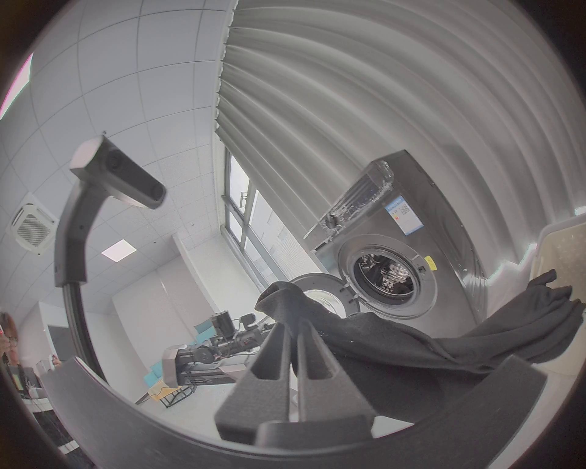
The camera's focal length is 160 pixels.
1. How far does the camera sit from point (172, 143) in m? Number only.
1.60
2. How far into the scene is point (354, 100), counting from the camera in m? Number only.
0.63
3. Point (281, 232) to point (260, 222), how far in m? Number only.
0.55
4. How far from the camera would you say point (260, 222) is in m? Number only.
2.80
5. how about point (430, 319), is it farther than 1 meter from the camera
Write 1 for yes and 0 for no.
0
